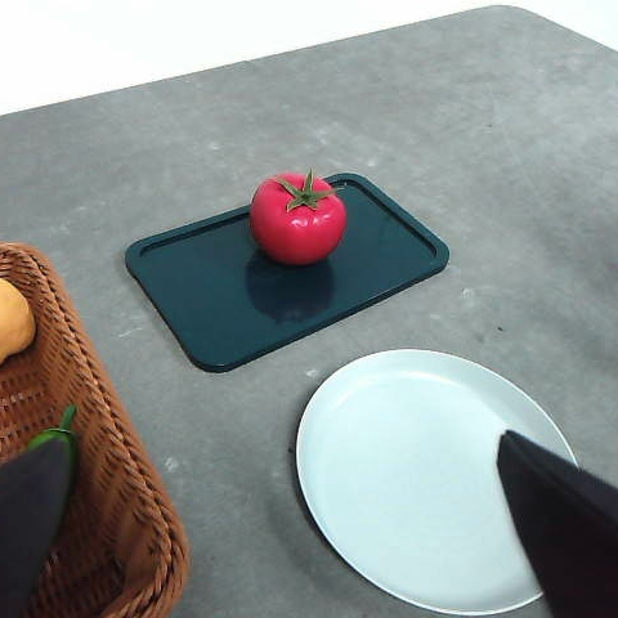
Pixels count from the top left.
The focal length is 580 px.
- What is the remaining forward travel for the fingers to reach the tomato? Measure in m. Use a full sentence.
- Depth-wise, along the approach, the tomato lies in front of the fingers by 0.371m.
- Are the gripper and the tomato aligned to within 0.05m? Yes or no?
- yes
